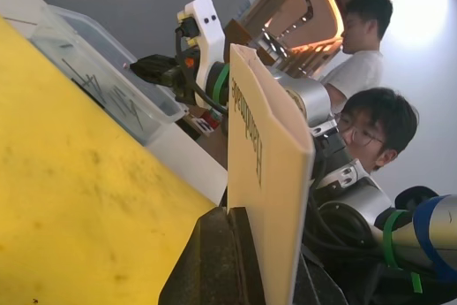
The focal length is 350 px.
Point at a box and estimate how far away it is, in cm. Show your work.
Position in the image: (71, 39)
Edges: (43, 12), (163, 125)
Span in the image = sqrt((163 - 43)^2 + (125 - 12)^2) = 165 px
Actual span ≈ 18.9 cm
Distance from the camera = focal length * actual span / span in the image = 350 * 18.9 / 165 = 40.1 cm
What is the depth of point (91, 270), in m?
0.224
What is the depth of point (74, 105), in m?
0.362
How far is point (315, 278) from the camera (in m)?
0.068
